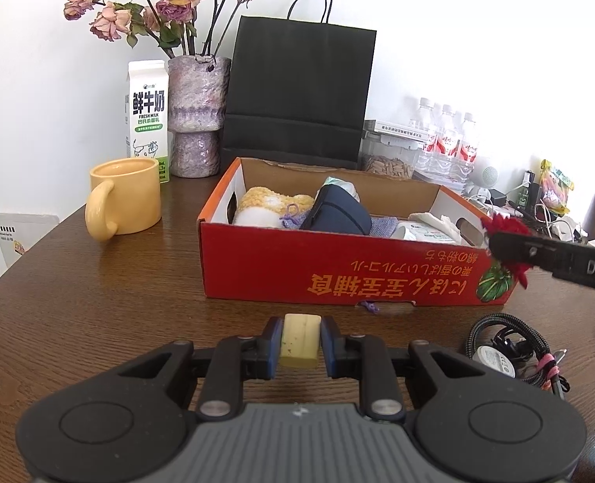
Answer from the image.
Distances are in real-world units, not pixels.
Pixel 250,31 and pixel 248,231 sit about 43.8cm from each other.
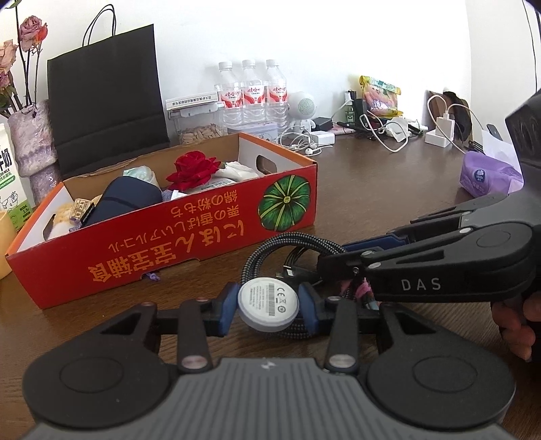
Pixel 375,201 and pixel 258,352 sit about 25.7cm from each other.
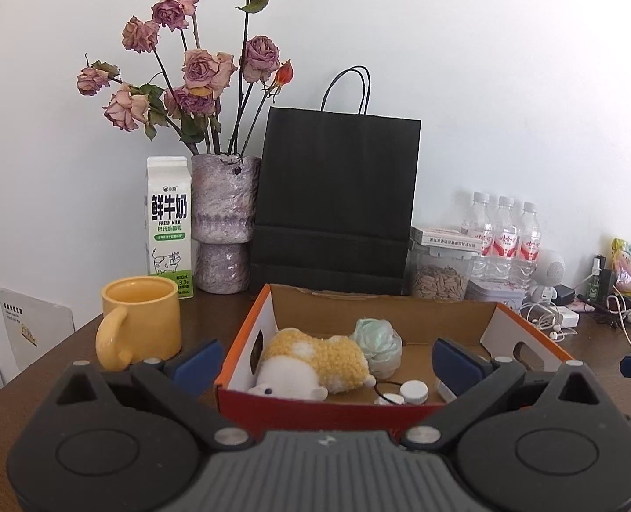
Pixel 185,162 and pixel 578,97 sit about 89.5cm from each other.
